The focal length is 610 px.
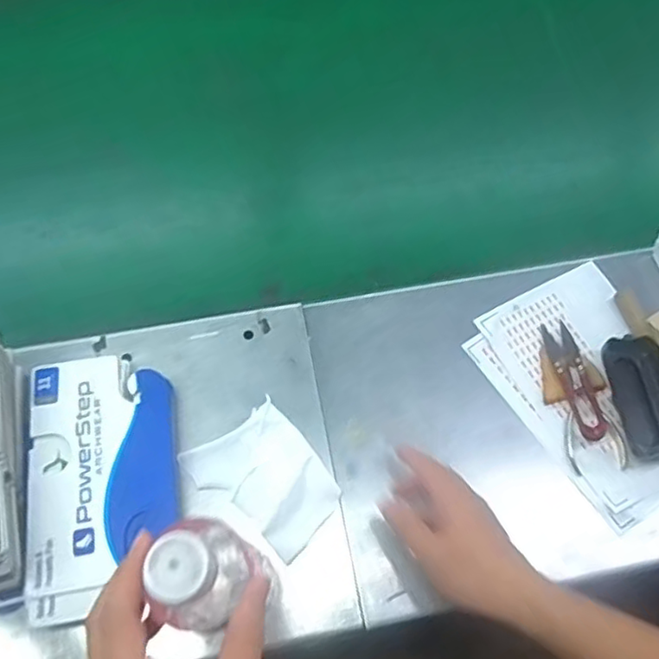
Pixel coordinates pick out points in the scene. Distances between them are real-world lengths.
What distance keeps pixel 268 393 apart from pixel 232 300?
11.0cm

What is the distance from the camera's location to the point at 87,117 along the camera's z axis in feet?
2.516

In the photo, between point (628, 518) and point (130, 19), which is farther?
point (130, 19)

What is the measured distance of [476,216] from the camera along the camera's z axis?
0.692 metres

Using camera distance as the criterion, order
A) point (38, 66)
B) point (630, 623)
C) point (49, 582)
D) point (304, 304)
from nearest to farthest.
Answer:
1. point (630, 623)
2. point (49, 582)
3. point (304, 304)
4. point (38, 66)

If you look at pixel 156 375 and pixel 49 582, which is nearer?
pixel 49 582

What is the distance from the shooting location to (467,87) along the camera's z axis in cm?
75.9

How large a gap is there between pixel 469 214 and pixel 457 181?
0.166 feet

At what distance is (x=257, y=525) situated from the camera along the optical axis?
51.5 cm

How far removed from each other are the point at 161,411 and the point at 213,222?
0.228m

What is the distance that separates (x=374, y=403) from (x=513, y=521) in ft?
0.509

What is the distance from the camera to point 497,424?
1.829ft

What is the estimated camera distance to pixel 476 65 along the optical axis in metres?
0.769

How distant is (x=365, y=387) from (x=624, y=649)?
0.933ft

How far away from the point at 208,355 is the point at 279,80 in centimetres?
39.5

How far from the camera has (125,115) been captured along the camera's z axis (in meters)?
0.770

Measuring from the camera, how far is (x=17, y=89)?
2.508ft

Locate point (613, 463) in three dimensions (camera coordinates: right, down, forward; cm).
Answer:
(25.1, 11.9, 54.2)

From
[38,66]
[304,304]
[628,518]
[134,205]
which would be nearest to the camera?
[628,518]

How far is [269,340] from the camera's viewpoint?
0.586 m

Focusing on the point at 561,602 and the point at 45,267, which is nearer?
the point at 561,602

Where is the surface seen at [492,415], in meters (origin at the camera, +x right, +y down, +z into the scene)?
(0.149, 0.078, 0.560)

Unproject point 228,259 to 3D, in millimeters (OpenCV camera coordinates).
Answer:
(-105, -73, 642)
